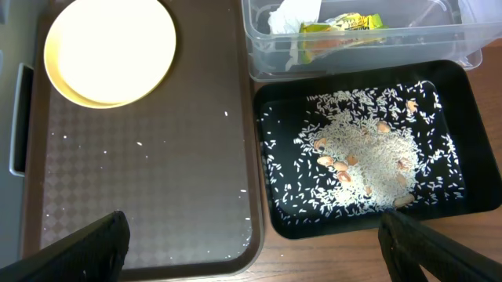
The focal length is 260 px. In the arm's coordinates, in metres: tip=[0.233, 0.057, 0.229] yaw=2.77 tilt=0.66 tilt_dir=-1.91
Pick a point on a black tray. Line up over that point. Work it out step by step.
Black tray: pixel (471, 208)
Spot straight below the gripper: (254, 210)
Gap right in the picture ≈ 0.264 m
Gap up in the picture ≈ 0.004 m
Picture right, in the arm's axes = (cos(yaw), sin(yaw)) = (cos(2.77), sin(2.77)) = (-0.932, 0.363)
Picture up, in the arm's axes = (-sin(yaw), cos(yaw)) = (-0.363, -0.932)
Move = gap right × picture right + gap up × picture up = 0.264 × (-0.932, 0.363) + 0.004 × (-0.363, -0.932) = (-0.248, 0.092) m
Goal = tip + move = (0.233, 0.057) + (-0.248, 0.092) = (-0.015, 0.149) m
Length of the move = √((-0.248)² + 0.092²) = 0.265 m
Lined up already (within 0.02 m)? 0.265 ≥ 0.02, so no
